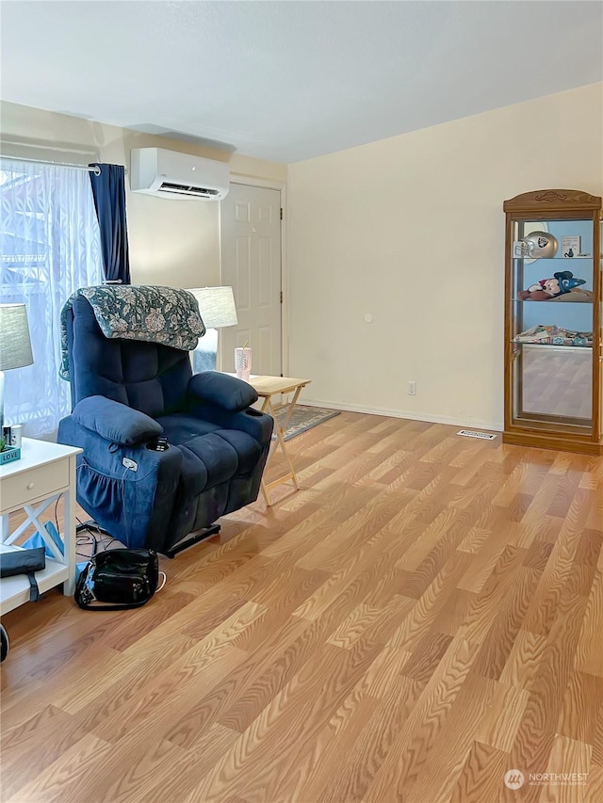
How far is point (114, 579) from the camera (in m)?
2.629
